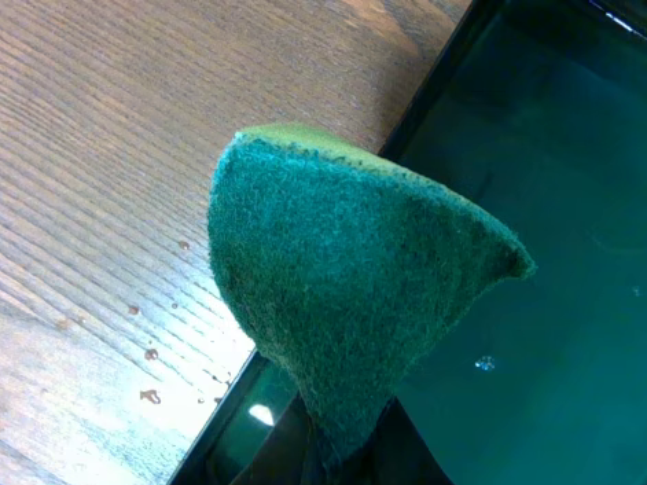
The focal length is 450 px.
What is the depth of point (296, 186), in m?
0.075
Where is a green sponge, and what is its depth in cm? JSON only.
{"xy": [341, 302], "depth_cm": 7.5}
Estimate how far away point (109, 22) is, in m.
0.187
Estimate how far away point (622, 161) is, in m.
0.183
